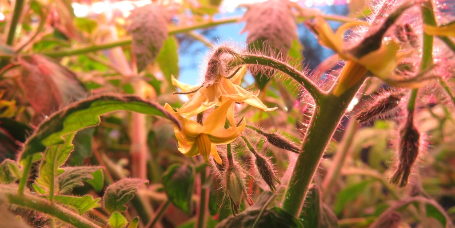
the bud on stalk near (406, 152) z-depth: 0.081 meters
depth reading for the plant stem near (129, 39): 0.170 meters
distance camera to point (74, 109): 0.063 meters
